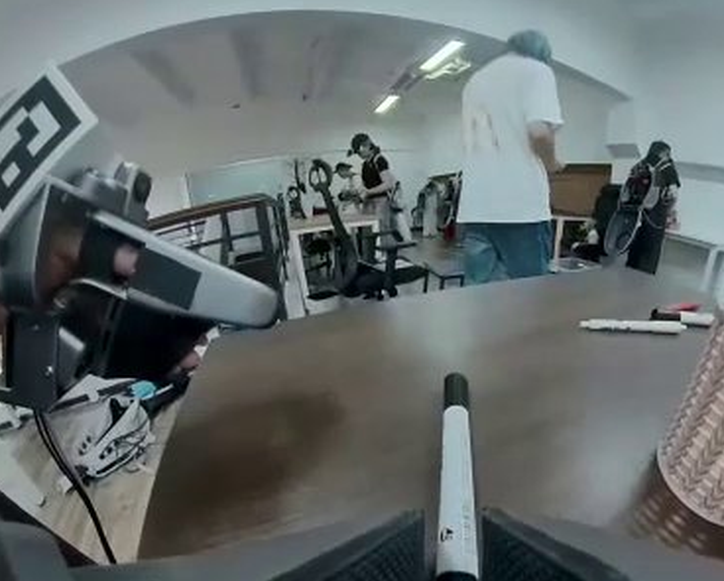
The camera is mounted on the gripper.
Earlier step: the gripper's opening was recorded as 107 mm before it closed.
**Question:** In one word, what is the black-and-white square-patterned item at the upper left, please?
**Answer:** Marker

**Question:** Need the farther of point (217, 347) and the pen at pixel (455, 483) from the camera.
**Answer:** Point (217, 347).

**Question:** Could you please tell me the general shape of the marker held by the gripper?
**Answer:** It is a long, slim cylinder.

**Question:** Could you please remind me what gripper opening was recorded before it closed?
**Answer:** It was 107 mm.

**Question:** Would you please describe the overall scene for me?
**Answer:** The view shows a bright indoor workspace with a dark brown table in the foreground and a gripper near the bottom edge. Several people are standing farther back in the room, among desks and a black office chair. Assorted items lie on the floor at the lower left.

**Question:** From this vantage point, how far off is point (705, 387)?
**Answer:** 0.071m.

